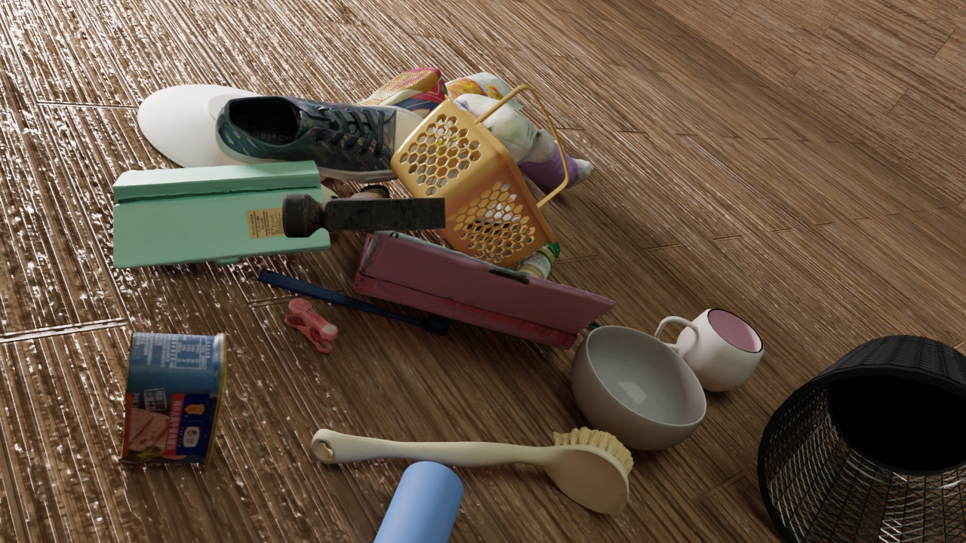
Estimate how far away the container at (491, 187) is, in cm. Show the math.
Opposite edges: (445, 100), (554, 243)
Actual size: about 19.7 cm
Size in pixels = sqrt((554 - 445)^2 + (243 - 100)^2) = 180 px
Focal length: about 690 px
Depth = focal length * actual size / size in pixels = 690 * 19.7 / 180 = 75.5 cm
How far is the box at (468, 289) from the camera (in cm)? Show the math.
Opposite edges: (362, 253), (598, 317)
Actual size: about 24.1 cm
Size in pixels = sqrt((598 - 362)^2 + (317 - 253)^2) = 245 px
Depth = focal length * actual size / size in pixels = 690 * 24.1 / 245 = 67.9 cm
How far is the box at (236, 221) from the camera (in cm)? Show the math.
Opposite edges: (113, 206), (333, 194)
Actual size: about 20.8 cm
Size in pixels = sqrt((333 - 113)^2 + (206 - 194)^2) = 220 px
Depth = focal length * actual size / size in pixels = 690 * 20.8 / 220 = 65.2 cm
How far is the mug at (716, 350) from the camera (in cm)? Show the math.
Opposite edges: (668, 316), (736, 389)
Actual size: about 11.4 cm
Size in pixels = sqrt((736 - 668)^2 + (389 - 316)^2) = 100 px
Depth = focal length * actual size / size in pixels = 690 * 11.4 / 100 = 78.7 cm
